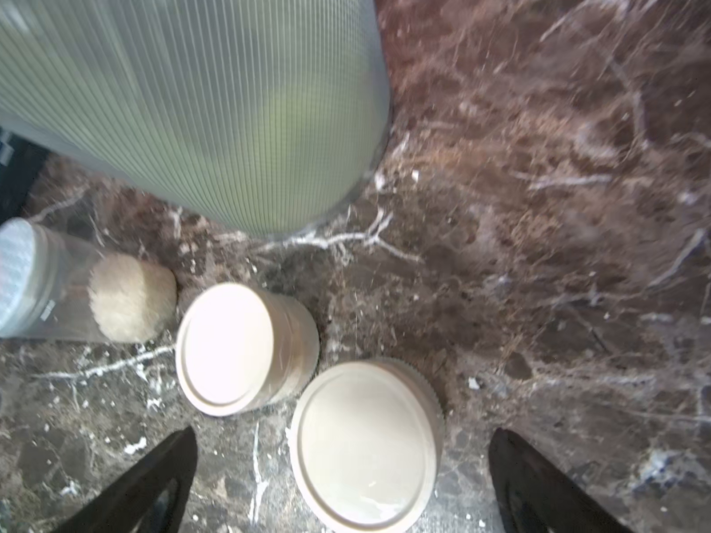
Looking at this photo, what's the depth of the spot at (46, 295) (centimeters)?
20.4

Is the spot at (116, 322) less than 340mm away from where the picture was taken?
yep

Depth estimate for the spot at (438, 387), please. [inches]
8.5

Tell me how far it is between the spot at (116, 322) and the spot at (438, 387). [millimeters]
281

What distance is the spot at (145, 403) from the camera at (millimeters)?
291

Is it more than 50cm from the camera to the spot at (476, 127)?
nope

